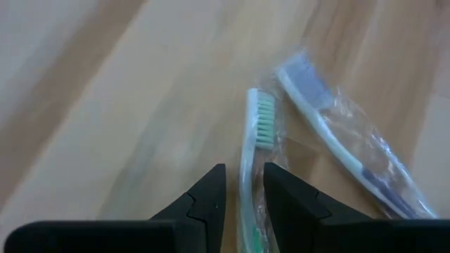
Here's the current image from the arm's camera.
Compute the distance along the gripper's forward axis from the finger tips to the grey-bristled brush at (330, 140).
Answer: Around 1 cm to go.
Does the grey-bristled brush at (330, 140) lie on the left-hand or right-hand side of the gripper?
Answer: The answer is right.
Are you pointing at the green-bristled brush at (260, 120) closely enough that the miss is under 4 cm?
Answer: Yes.
